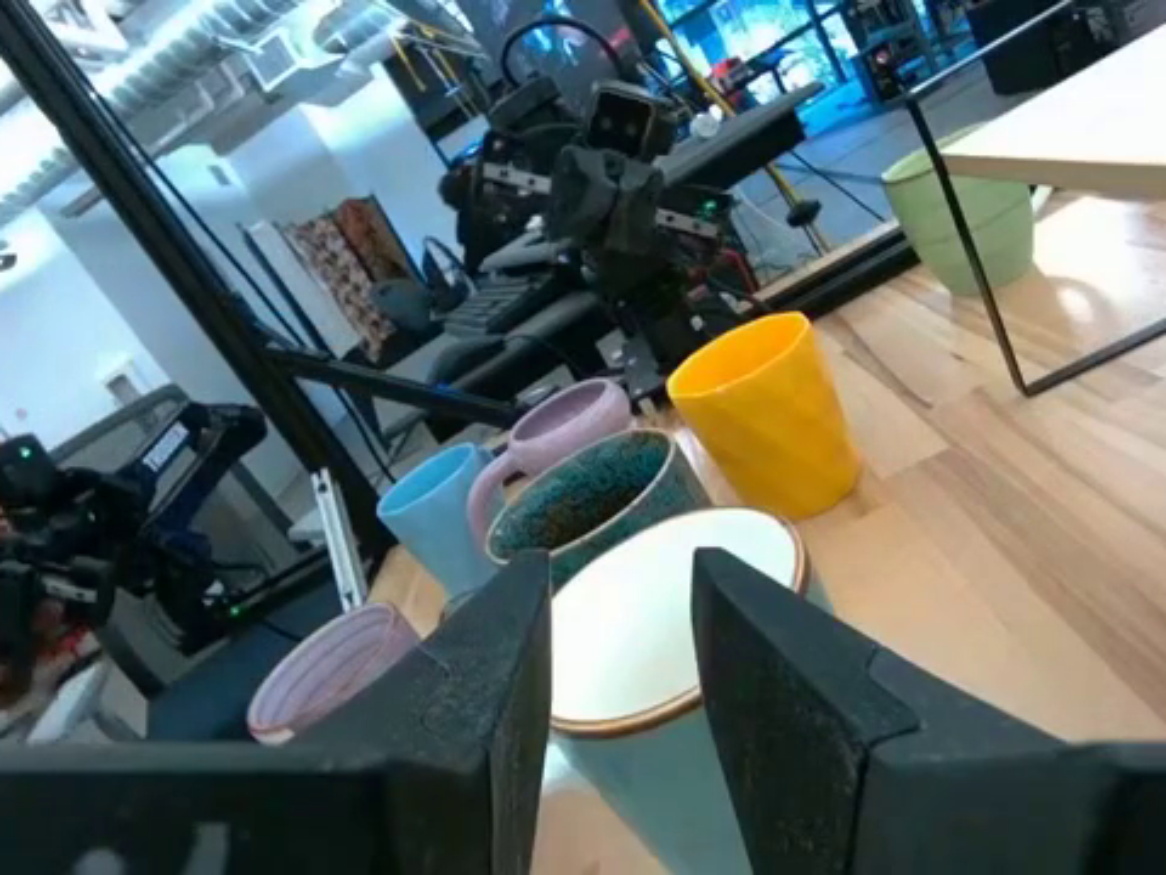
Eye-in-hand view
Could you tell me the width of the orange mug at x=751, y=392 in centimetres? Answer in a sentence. The breadth of the orange mug at x=751, y=392 is about 7.5 cm.
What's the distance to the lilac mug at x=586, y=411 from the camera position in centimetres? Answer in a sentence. The camera sees the lilac mug at x=586, y=411 at a depth of 49.7 cm.
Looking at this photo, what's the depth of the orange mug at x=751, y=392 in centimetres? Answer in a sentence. Along the camera's viewing axis, the orange mug at x=751, y=392 is 42.5 cm out.
